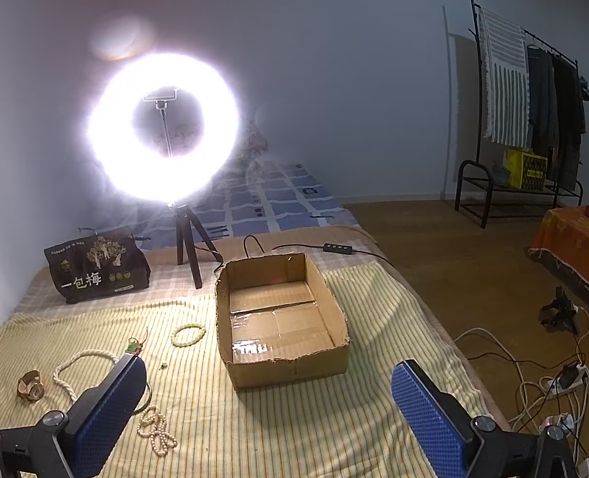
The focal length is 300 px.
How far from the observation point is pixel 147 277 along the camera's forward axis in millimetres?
616

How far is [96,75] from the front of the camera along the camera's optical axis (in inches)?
41.19

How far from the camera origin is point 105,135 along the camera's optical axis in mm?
467

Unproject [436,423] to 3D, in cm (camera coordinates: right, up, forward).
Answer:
(4.4, -5.3, 6.9)

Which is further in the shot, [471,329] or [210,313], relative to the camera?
[471,329]

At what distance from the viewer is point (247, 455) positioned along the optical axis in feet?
0.90

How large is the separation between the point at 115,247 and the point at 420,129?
2051 millimetres

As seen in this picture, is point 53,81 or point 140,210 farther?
point 140,210

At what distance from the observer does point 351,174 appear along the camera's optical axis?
6.542ft

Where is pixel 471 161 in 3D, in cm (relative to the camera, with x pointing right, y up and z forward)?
(117.7, 53.9, 167.1)

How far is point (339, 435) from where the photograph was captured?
29.5 cm

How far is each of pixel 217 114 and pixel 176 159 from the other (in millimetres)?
122

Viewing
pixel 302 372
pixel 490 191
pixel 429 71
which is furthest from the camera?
pixel 429 71

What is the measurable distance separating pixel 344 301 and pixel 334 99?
1593 mm

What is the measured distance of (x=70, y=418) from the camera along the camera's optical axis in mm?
53

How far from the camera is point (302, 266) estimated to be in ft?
1.93

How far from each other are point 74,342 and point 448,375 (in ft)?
2.17

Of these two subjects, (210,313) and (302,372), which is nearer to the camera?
(302,372)

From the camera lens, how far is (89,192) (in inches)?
40.59

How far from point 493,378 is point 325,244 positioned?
662mm

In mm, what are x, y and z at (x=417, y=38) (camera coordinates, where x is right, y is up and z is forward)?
(895, 1431, 1613)

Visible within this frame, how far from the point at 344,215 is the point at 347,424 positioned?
2.431 ft

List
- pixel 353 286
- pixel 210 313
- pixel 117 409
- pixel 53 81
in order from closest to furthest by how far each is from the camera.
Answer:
pixel 117 409 < pixel 210 313 < pixel 353 286 < pixel 53 81
